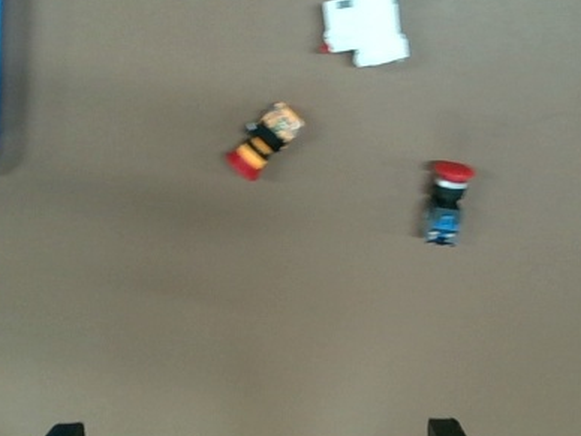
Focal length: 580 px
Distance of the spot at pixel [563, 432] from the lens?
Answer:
Around 66.2 cm.
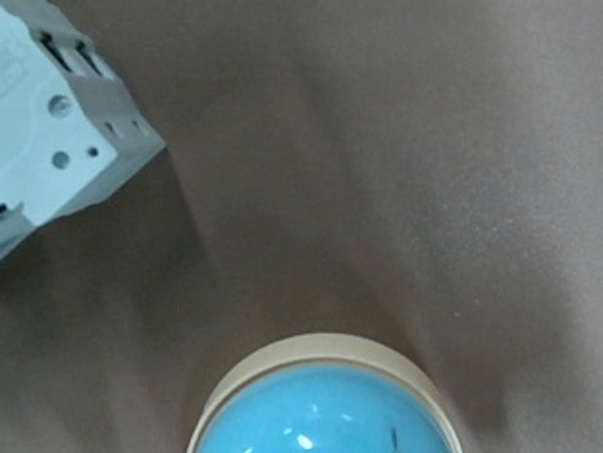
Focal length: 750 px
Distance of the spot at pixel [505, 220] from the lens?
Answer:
Around 16.5 cm.
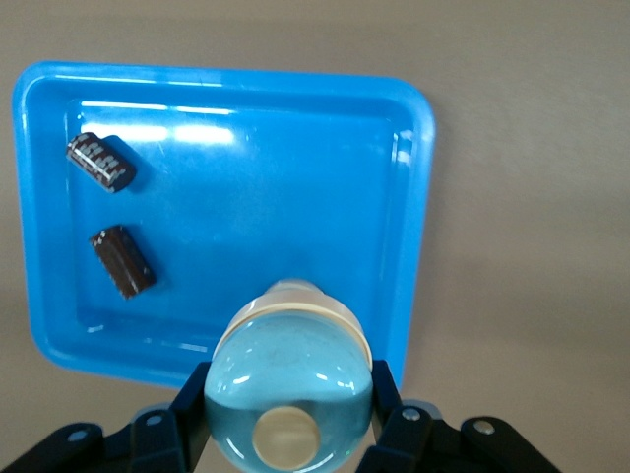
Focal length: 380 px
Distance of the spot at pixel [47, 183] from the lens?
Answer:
Around 33.0 cm.
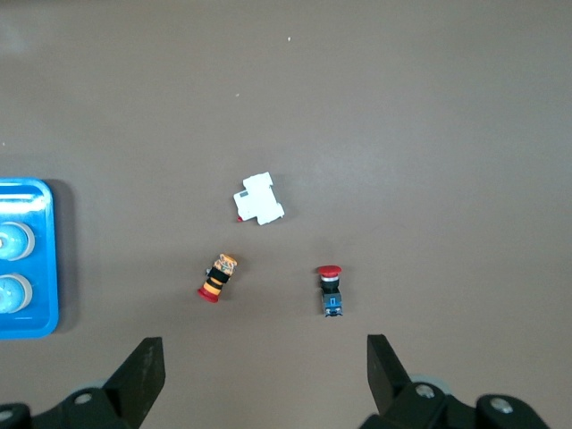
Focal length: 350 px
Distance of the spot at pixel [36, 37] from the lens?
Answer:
Around 57.5 cm.
